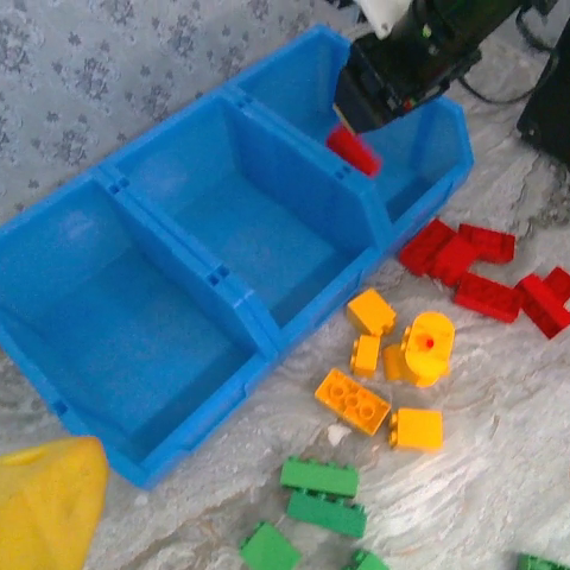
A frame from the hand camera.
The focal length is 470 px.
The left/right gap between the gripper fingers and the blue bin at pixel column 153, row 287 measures eight inches left.
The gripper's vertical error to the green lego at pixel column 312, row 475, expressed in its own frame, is nine inches down.
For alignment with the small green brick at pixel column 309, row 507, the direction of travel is left.
